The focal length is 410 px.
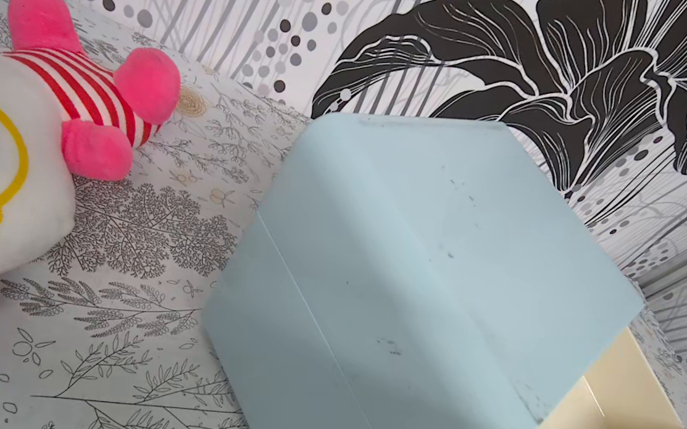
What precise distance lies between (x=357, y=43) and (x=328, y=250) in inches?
13.34

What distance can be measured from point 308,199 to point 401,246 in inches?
1.68

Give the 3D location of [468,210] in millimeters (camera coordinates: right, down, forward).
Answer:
(53, 0, 187)

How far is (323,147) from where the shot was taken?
0.546 feet

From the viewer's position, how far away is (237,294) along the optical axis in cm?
21.6

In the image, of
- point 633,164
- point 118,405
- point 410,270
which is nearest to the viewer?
point 410,270

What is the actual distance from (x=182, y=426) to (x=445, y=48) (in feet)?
1.372

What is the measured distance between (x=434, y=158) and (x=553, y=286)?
7.4 centimetres

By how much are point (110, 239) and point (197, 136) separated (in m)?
0.134

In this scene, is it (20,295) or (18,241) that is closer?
(18,241)

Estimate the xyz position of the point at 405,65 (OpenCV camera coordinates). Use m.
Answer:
(0.064, -0.144, 0.476)

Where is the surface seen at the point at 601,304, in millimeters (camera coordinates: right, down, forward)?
(121, 41, 203)

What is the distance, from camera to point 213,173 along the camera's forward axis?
355 mm

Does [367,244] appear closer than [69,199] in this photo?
Yes

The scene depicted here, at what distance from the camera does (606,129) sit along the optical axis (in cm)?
56.4

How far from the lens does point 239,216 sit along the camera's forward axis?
0.341m

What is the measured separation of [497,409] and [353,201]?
3.19 inches

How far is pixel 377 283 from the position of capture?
0.486 ft

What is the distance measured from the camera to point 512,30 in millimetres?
467

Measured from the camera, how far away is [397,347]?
145 millimetres

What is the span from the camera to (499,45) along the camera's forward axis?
47.6cm

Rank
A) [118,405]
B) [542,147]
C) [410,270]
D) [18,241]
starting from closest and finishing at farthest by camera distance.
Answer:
[410,270], [18,241], [118,405], [542,147]

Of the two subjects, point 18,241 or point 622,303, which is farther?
point 622,303
